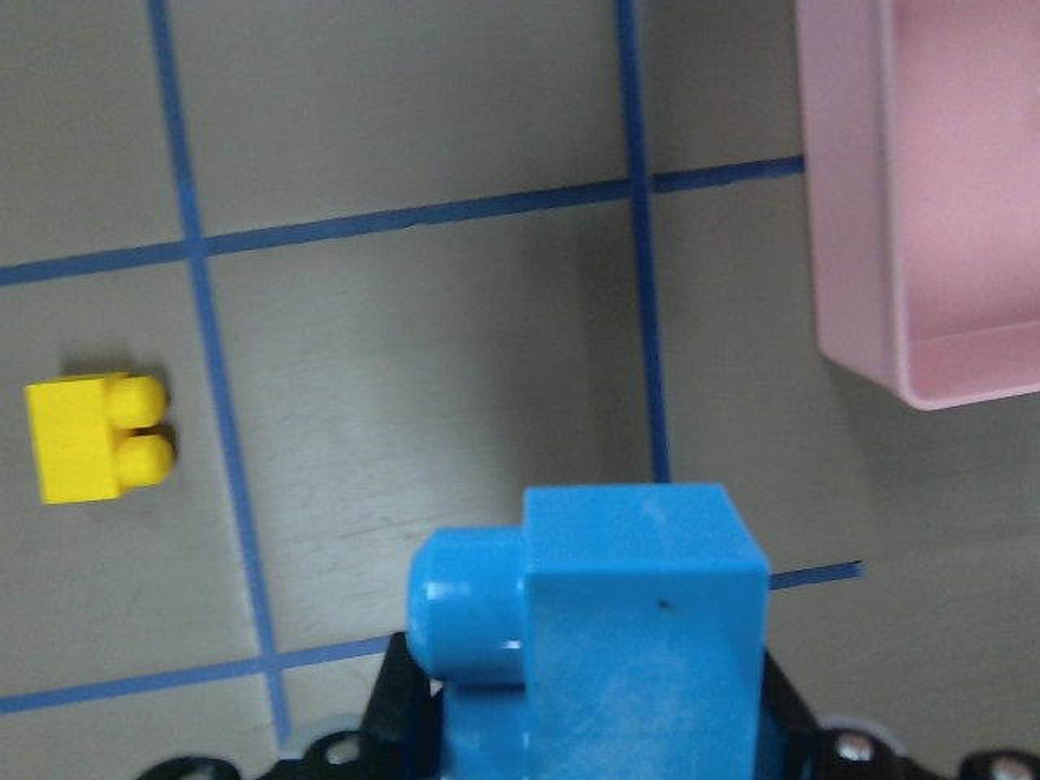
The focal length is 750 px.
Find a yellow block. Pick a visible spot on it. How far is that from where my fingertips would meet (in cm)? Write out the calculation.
Where the fingertips would meet: pixel (582, 663), depth ≈ 16.0 cm
Yellow block: pixel (85, 418), depth ≈ 38.9 cm
Forward = object depth - fingertip depth = 38.9 - 16.0 = 22.9 cm
Right of the fingertips ≈ -23.9 cm
Down from the fingertips ≈ -4.4 cm
Distance = √(forward² + right² + down²) = √(22.9² + (-23.9)² + (-4.4)²) = 33.4 cm
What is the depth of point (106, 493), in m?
0.396
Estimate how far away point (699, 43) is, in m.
0.401
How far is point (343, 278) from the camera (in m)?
0.416
